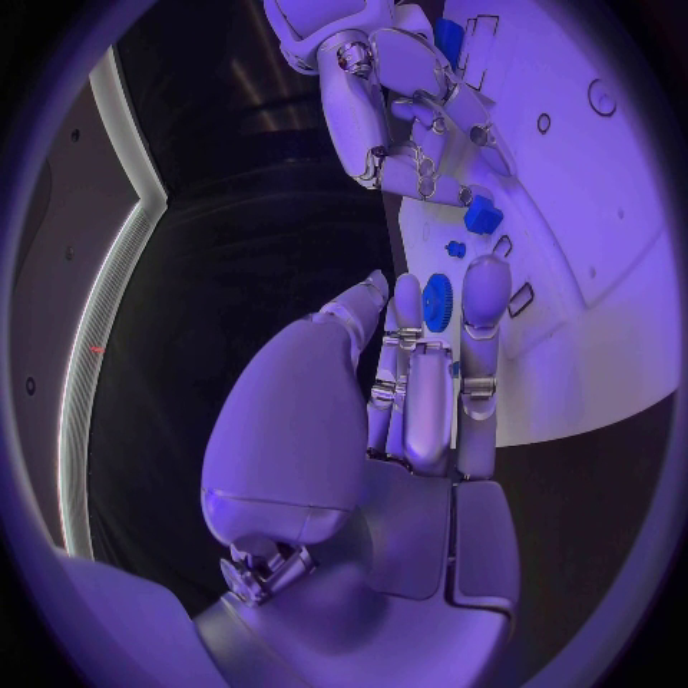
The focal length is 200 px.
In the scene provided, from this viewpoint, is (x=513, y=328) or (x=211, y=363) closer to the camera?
(x=513, y=328)

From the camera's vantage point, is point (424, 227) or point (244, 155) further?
point (244, 155)

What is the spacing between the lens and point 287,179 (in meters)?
0.823

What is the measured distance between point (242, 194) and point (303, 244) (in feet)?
1.695

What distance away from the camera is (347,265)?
2.123 ft

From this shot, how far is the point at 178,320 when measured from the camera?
0.596 metres

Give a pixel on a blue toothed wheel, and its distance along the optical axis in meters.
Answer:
(436, 304), 0.210 meters

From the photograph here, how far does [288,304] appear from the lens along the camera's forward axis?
607 millimetres

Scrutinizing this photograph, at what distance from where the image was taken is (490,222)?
4.52 inches

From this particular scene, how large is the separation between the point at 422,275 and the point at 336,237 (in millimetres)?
498

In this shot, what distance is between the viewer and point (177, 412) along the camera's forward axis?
0.495m

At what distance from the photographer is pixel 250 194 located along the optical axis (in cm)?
80.4

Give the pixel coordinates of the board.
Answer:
(574,287)

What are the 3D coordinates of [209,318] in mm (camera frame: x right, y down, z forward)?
(-499, -70, 597)

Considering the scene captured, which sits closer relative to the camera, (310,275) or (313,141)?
(310,275)

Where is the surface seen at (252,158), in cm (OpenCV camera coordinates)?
(-56.2, -88.7, 87.1)

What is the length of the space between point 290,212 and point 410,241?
2.072ft

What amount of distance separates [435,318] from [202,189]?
4.699 feet

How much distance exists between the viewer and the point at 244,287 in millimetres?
633
